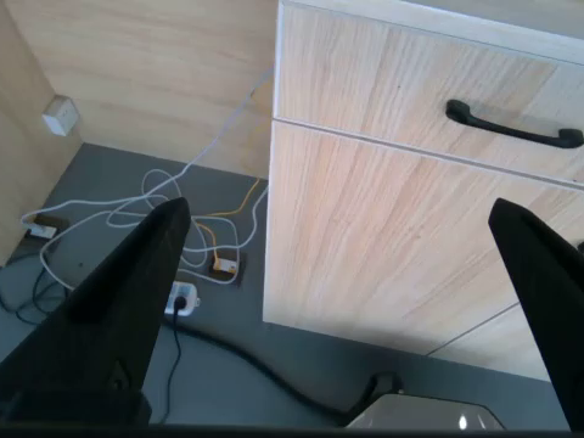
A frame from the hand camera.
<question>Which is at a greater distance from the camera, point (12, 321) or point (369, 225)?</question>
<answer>point (12, 321)</answer>
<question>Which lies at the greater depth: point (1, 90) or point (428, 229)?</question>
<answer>point (1, 90)</answer>
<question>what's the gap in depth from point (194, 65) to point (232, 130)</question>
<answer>0.147 meters</answer>
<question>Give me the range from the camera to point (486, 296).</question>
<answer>0.661 meters</answer>
